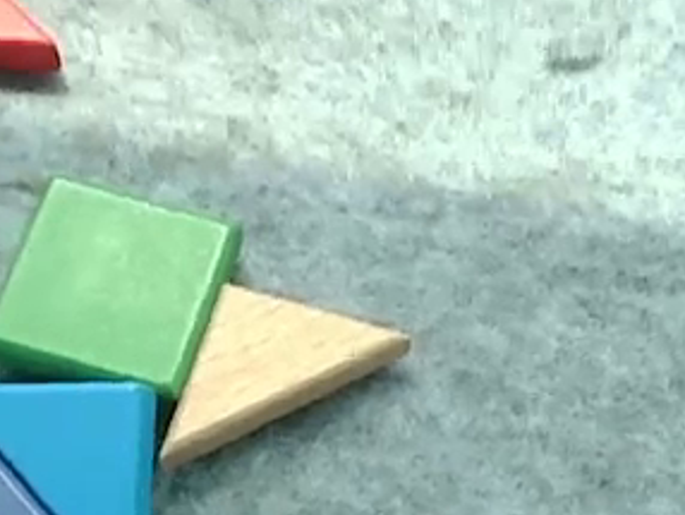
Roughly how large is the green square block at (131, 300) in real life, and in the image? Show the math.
Actual size ≈ 3.5 cm
Edges: (15, 262), (208, 326)
Size in pixels = √((208 - 15)² + (326 - 262)²) = 203 px
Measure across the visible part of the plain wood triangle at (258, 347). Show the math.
Actual size ≈ 2.5 cm
Edges: (229, 287), (289, 410)
Size in pixels = √((289 - 229)² + (410 - 287)²) = 137 px
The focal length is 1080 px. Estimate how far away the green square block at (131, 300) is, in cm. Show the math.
Distance from the camera = focal length · actual size / size in pixels = 1080 · 3.5 / 203 = 18.6 cm
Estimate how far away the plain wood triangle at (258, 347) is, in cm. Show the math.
Distance from the camera = focal length · actual size / size in pixels = 1080 · 2.5 / 137 = 19.7 cm
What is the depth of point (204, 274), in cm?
18.9
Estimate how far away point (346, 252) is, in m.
0.208
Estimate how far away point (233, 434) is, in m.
0.184
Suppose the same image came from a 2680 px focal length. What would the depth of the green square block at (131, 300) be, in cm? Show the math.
Distance from the camera = focal length · actual size / size in pixels = 2680 · 3.5 / 203 = 46.2 cm
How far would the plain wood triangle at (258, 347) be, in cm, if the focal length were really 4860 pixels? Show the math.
Distance from the camera = focal length · actual size / size in pixels = 4860 · 2.5 / 137 = 88.7 cm
